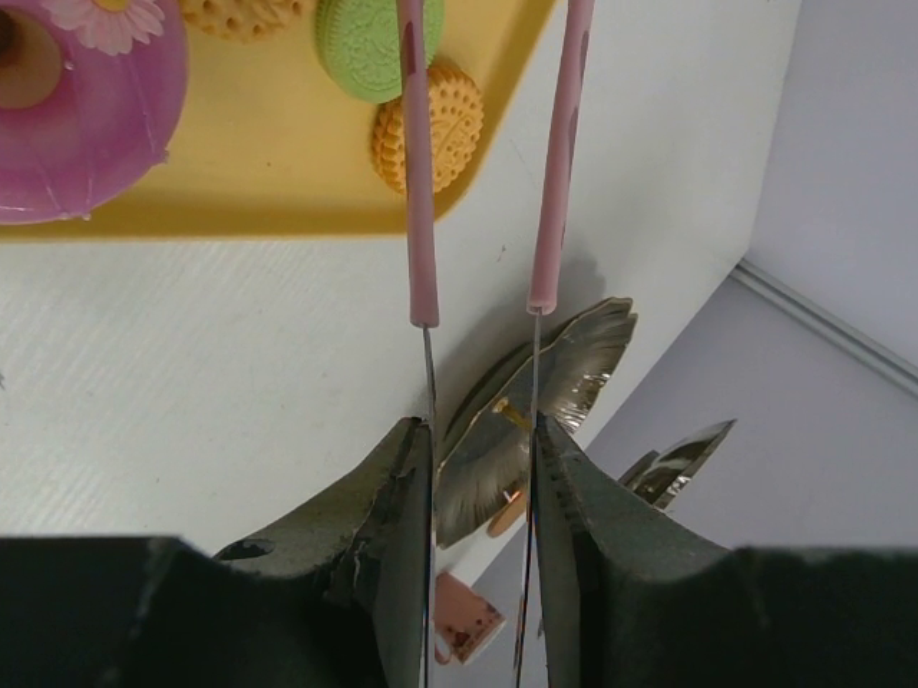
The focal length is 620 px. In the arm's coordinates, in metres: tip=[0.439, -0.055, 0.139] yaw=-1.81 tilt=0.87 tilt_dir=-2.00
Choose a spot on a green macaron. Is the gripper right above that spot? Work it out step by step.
Green macaron: pixel (367, 79)
Going straight down, the gripper lands at: (222, 219)
Offset right in the picture ≈ 0.060 m
Offset up in the picture ≈ 0.017 m
Picture right, in the arm's axes = (cos(yaw), sin(yaw)) = (cos(-1.81), sin(-1.81)) = (-0.237, -0.972)
Picture up, in the arm's axes = (-sin(yaw), cos(yaw)) = (0.972, -0.237)
Move = offset right × picture right + offset up × picture up = 0.060 × (-0.237, -0.972) + 0.017 × (0.972, -0.237) = (0.002, -0.062) m
New position = tip + move = (0.439, -0.055) + (0.002, -0.062) = (0.441, -0.117) m
Distance to move = √(0.002² + (-0.062)²) = 0.062 m
Lined up (within 0.02 m)? 0.062 ≥ 0.02, so no
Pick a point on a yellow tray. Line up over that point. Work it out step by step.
Yellow tray: pixel (267, 175)
Going straight down, the gripper lands at: (222, 219)
Offset right in the picture ≈ 0.021 m
Offset up in the picture ≈ -0.002 m
Picture right, in the arm's axes = (cos(yaw), sin(yaw)) = (cos(-1.81), sin(-1.81)) = (-0.237, -0.972)
Picture up, in the arm's axes = (-sin(yaw), cos(yaw)) = (0.972, -0.237)
Move = offset right × picture right + offset up × picture up = 0.021 × (-0.237, -0.972) + (-0.002) × (0.972, -0.237) = (-0.007, -0.020) m
New position = tip + move = (0.439, -0.055) + (-0.007, -0.020) = (0.432, -0.075) m
Distance to move = √((-0.007)² + (-0.020)²) = 0.021 m
Already lined up (within 0.02 m)? 0.021 ≥ 0.02, so no
